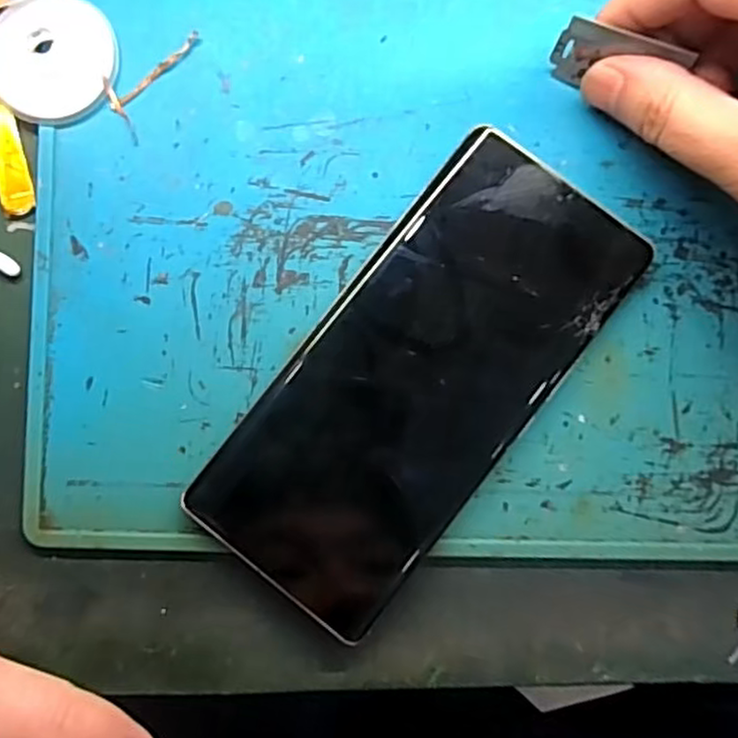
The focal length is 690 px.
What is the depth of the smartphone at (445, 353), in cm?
22.6
